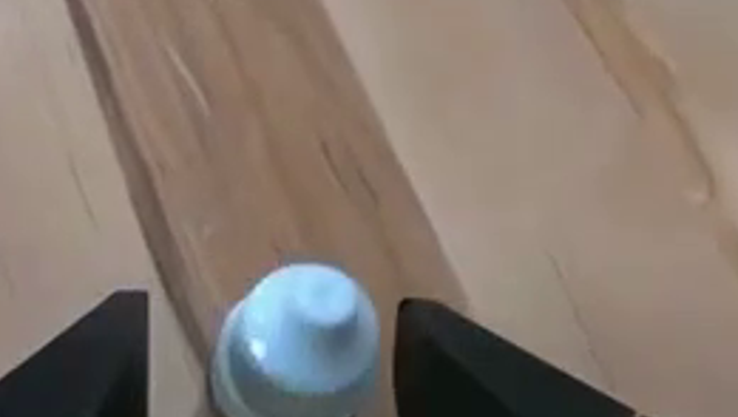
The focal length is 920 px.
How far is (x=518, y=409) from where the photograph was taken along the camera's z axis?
0.264ft

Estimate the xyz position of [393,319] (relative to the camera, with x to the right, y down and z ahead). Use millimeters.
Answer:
(3, 16, 141)

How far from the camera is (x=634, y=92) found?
0.17 meters

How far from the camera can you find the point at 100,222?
137 millimetres

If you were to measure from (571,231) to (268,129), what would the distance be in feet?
0.17

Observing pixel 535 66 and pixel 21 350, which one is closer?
pixel 21 350

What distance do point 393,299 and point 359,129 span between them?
3.0 cm

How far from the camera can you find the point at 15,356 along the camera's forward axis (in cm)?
12.5

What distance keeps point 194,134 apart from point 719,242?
8.6 centimetres

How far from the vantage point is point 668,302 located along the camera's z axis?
15.2 cm

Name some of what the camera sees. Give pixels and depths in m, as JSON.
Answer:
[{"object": "small food coloring bottle", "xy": [290, 373], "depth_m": 0.093}]

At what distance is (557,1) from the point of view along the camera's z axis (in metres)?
0.18

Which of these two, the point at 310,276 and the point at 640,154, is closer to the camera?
the point at 310,276

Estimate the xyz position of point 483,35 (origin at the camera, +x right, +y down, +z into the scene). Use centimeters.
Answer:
(2.0, -3.1, 17.0)

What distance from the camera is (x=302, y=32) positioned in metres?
0.16

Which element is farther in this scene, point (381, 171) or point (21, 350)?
point (381, 171)

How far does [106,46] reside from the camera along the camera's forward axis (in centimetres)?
15.2

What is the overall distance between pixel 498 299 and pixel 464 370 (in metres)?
0.06
